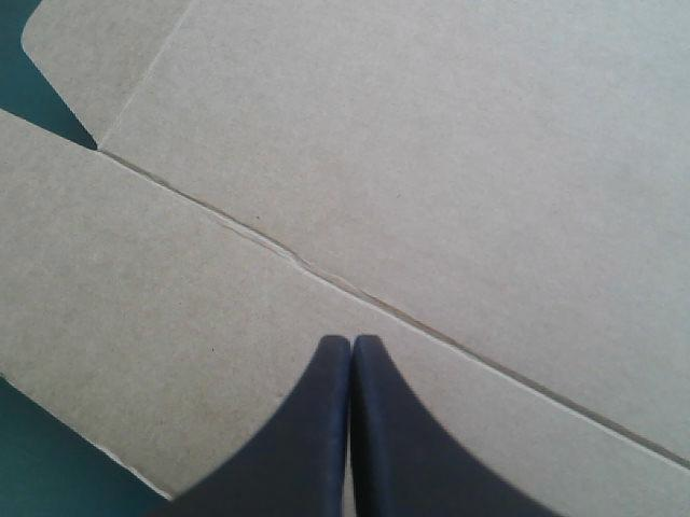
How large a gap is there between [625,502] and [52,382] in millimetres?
232

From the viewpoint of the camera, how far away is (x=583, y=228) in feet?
0.78

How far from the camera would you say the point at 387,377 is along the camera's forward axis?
3.83 inches

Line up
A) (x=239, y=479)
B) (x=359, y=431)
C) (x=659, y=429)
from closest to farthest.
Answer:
1. (x=239, y=479)
2. (x=359, y=431)
3. (x=659, y=429)

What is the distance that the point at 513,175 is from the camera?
25.1cm

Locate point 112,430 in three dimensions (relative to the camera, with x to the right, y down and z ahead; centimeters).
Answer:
(-9.6, 8.2, 22.3)

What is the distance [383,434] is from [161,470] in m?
0.17

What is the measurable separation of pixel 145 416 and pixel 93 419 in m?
0.02

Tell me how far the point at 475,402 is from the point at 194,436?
0.11 meters

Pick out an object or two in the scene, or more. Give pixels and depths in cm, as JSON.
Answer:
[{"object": "board", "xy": [432, 163], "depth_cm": 25.9}]

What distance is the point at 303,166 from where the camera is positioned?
264mm

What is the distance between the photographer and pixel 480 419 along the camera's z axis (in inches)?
8.17

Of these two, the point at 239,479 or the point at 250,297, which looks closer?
the point at 239,479

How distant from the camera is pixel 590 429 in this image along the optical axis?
202 mm

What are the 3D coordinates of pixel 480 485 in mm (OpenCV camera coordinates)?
(17, 31, 66)

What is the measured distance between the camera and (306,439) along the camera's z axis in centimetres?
7.7

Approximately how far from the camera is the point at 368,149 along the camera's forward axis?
0.864ft
